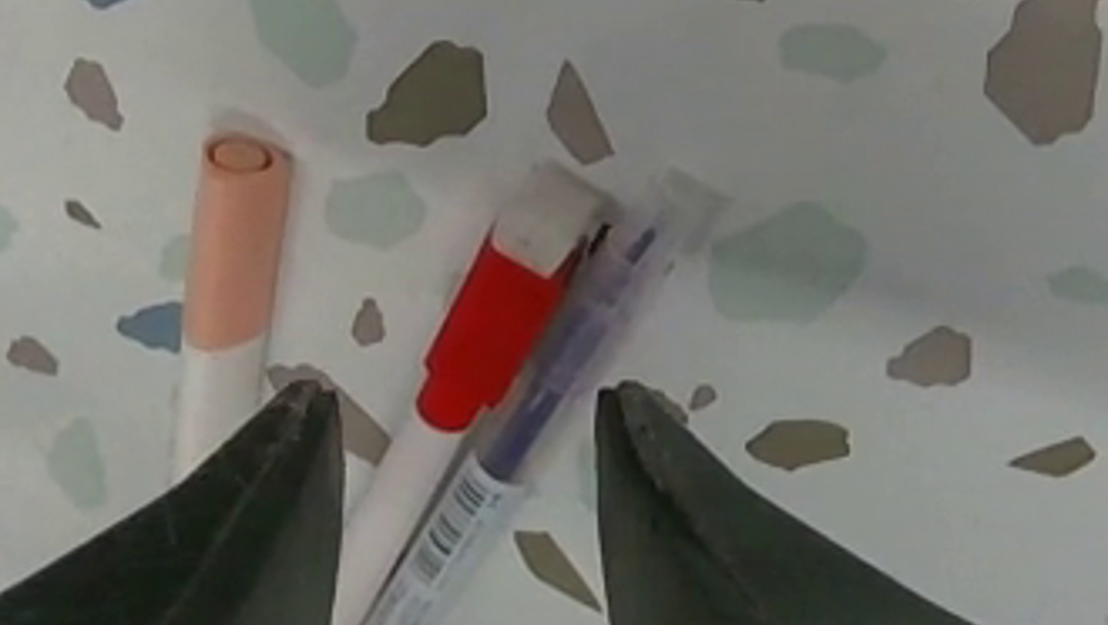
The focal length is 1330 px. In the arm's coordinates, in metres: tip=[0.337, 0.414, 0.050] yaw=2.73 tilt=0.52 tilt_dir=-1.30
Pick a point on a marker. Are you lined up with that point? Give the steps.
Marker: at (243, 176)
Going straight down, the gripper lands at: (524, 311)
Error right in the picture ≈ -0.042 m
Error up in the picture ≈ 0.011 m
Picture right, in the arm's axes = (cos(yaw), sin(yaw)) = (cos(2.73), sin(2.73)) = (-0.916, 0.400)
Picture up, in the arm's axes = (-sin(yaw), cos(yaw)) = (-0.400, -0.916)
Move = error right × picture right + error up × picture up = -0.042 × (-0.916, 0.400) + 0.011 × (-0.400, -0.916) = (0.034, -0.027) m
Goal = tip + move = (0.337, 0.414) + (0.034, -0.027) = (0.371, 0.387) m
Length of the move = √(0.034² + (-0.027)²) = 0.043 m
Lined up (within 0.02 m)? 0.043 ≥ 0.02, so no
